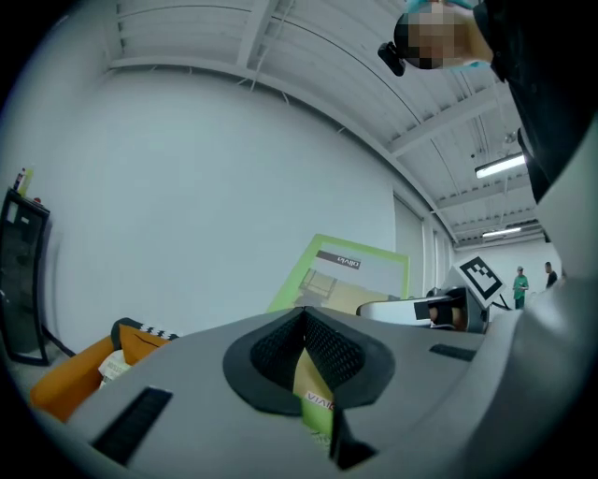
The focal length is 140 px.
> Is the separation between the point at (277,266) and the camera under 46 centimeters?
no
